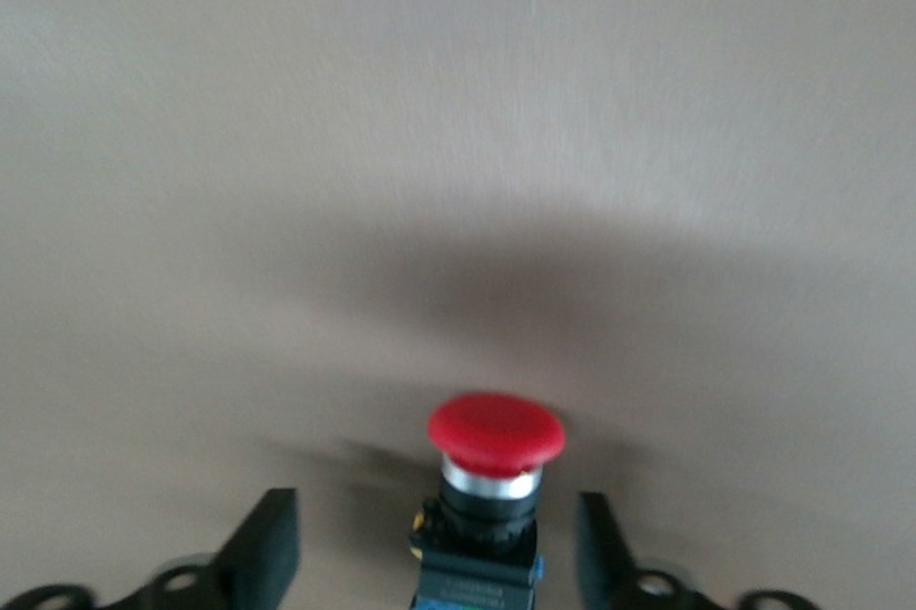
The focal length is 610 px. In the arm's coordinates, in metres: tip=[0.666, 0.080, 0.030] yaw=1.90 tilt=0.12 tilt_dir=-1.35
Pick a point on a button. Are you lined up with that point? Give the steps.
Button: at (493, 522)
Spot straight below the gripper: (445, 505)
Error right in the image ~ 0.014 m
Error up in the image ~ -0.004 m
Image right, in the arm's axes = (cos(yaw), sin(yaw)) = (cos(1.90), sin(1.90)) = (-0.323, 0.946)
Image up, in the arm's axes = (-sin(yaw), cos(yaw)) = (-0.946, -0.323)
Move = error right * image right + error up * image up = 0.014 * (-0.323, 0.946) + (-0.004) * (-0.946, -0.323) = (-0.001, 0.015) m
New position = tip + move = (0.666, 0.080) + (-0.001, 0.015) = (0.665, 0.095) m
Distance to move = sqrt((-0.001)**2 + 0.015**2) = 0.015 m
Lined up (within 0.02 m)? 0.015 < 0.02, so yes
